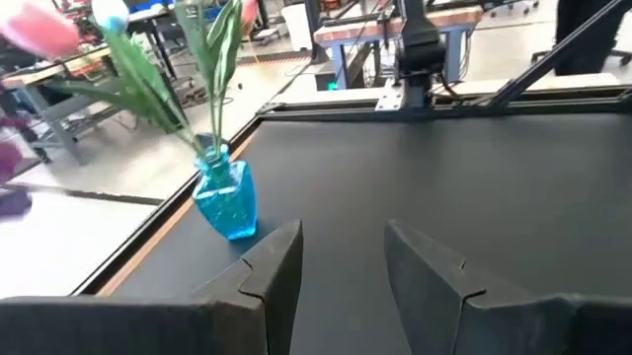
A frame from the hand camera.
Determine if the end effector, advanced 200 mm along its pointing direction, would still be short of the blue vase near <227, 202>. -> Yes.
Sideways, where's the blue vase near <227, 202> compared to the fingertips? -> Left by 127 mm.
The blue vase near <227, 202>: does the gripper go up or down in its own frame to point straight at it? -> Down.
